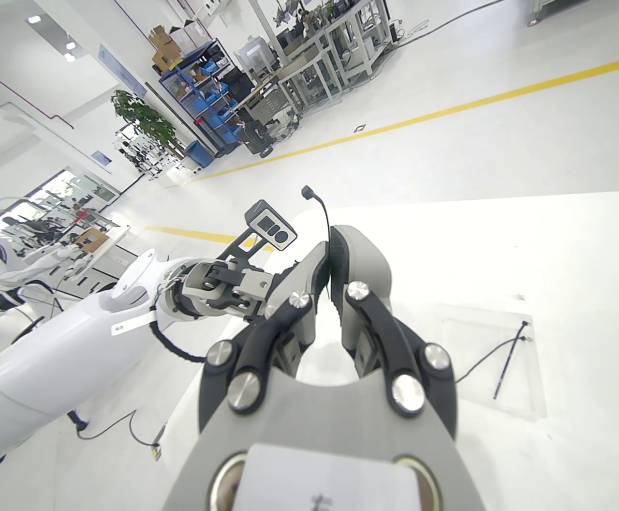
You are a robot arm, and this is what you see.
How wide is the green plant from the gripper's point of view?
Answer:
Something like 1.8 feet.
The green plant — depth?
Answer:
Estimated at 14.5 feet.
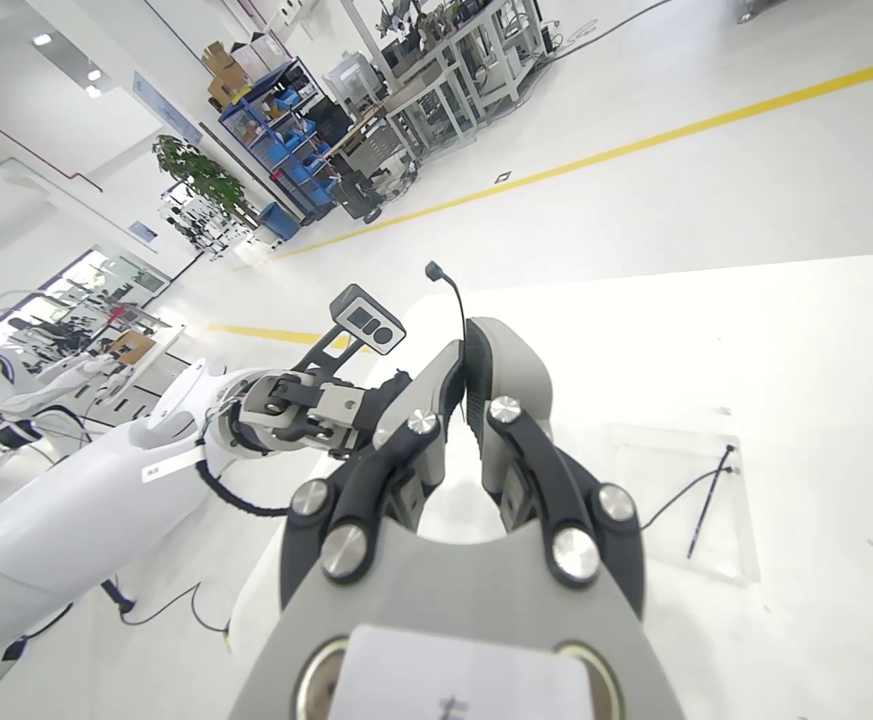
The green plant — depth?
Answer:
Estimated at 13.9 feet.
